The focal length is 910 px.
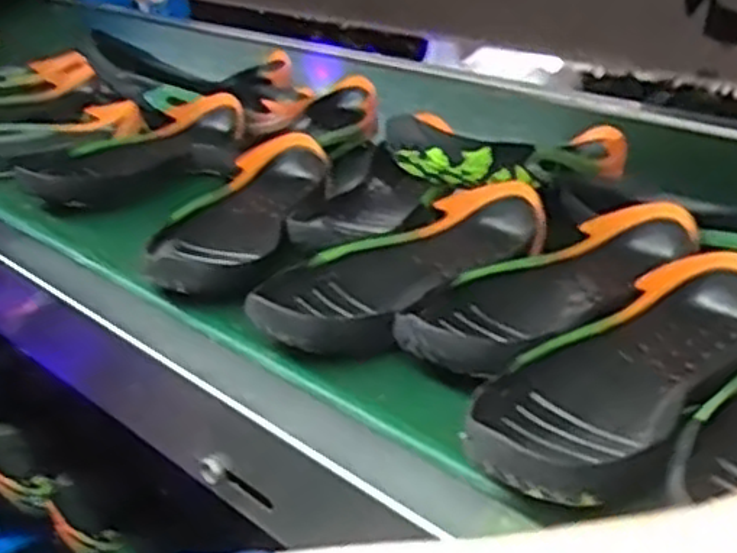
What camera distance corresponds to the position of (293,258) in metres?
0.613

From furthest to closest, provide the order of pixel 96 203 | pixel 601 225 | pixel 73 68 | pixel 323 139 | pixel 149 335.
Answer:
1. pixel 73 68
2. pixel 323 139
3. pixel 96 203
4. pixel 601 225
5. pixel 149 335

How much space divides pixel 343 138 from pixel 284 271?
1.044 ft

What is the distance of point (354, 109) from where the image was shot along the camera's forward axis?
97.0 cm

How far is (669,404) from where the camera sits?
0.475 meters

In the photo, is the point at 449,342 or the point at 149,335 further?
the point at 149,335

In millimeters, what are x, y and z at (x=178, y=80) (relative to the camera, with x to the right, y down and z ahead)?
(-191, -197, 915)

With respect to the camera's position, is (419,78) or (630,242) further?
(419,78)

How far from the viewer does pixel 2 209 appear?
792mm

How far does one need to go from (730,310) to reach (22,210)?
56.7 centimetres

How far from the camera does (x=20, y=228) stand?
764mm

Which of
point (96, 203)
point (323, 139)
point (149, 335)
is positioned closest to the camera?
point (149, 335)

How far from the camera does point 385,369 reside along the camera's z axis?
534 mm

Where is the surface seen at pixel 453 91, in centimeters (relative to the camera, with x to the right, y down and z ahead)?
(11.0, -23.7, 117.5)

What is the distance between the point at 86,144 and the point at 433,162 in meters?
0.380

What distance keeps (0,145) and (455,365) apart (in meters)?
0.576

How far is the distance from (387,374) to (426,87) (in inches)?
27.45

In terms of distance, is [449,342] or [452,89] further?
[452,89]

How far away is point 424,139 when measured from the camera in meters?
0.673

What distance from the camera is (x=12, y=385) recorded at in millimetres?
1067

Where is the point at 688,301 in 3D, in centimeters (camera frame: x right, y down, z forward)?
(19.2, 1.5, 55.4)

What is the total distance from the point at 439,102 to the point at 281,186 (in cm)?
45.7

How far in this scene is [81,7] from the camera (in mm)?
1602
